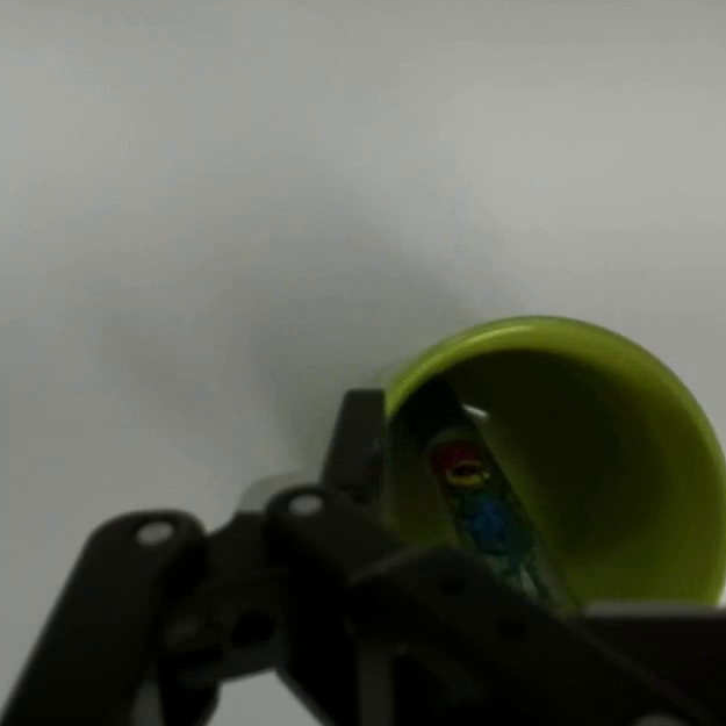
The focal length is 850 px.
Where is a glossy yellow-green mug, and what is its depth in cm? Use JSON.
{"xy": [597, 431], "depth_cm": 24.1}
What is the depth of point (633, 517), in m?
0.223
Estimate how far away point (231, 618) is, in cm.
11.2
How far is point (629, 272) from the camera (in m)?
0.286
